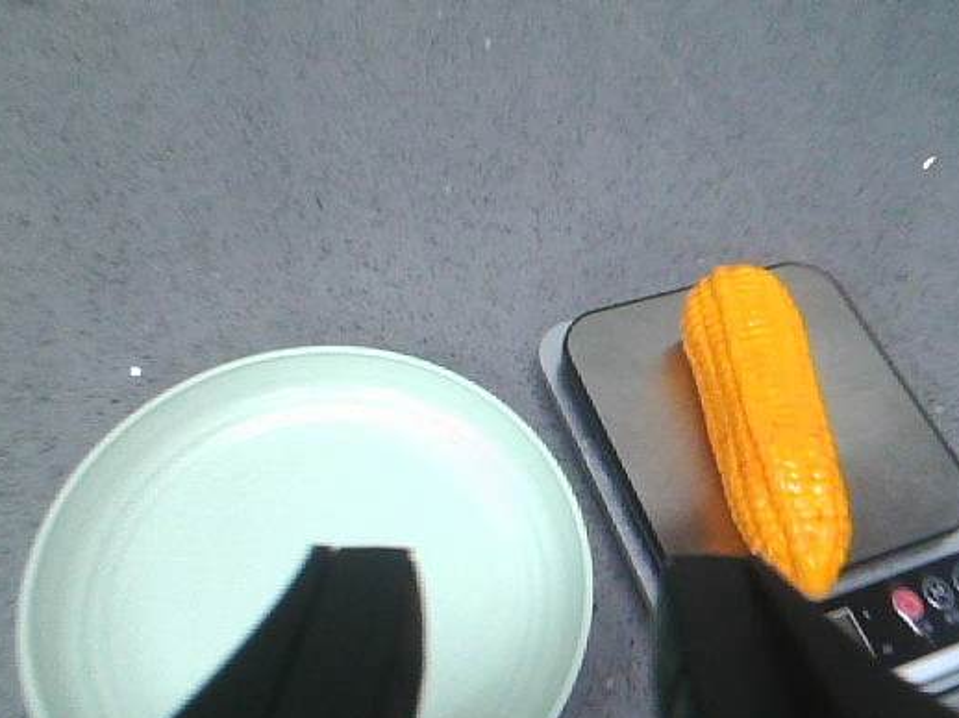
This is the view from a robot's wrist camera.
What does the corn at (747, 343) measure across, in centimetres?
4.4 cm
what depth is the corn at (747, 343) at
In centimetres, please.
34.0 cm
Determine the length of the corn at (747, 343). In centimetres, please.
12.9 cm
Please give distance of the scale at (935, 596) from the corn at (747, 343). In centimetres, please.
12.3 cm
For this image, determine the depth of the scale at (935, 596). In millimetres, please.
352 mm
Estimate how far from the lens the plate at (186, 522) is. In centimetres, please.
35.2 cm
